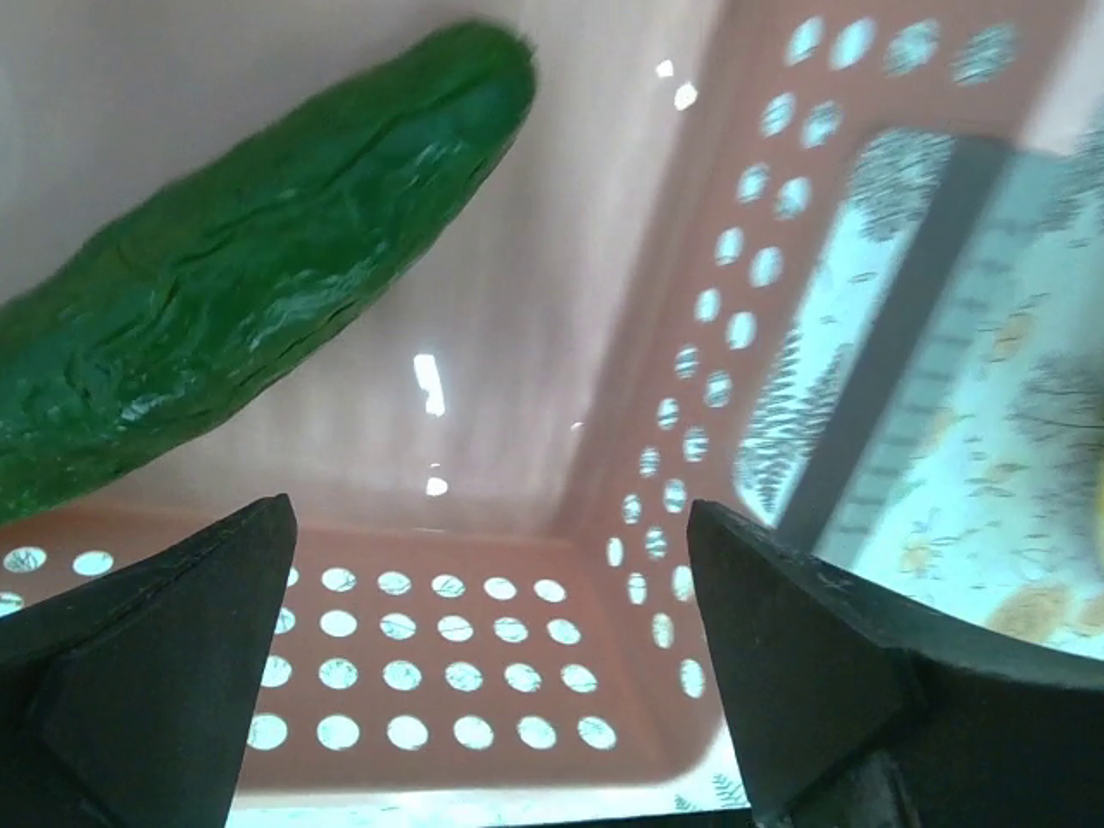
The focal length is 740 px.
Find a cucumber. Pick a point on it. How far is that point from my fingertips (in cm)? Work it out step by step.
Where the fingertips would meet: pixel (487, 515), depth ≈ 14.9 cm
Cucumber: pixel (213, 285), depth ≈ 13.9 cm
Forward = object depth - fingertip depth = 13.9 - 14.9 = -1.0 cm
Right of the fingertips ≈ -5.2 cm
Down from the fingertips ≈ -4.4 cm
Distance = √(forward² + right² + down²) = √((-1.0)² + (-5.2)² + (-4.4)²) = 6.9 cm
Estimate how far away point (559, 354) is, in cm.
20.0
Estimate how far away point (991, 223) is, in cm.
11.4
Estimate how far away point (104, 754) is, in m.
0.080
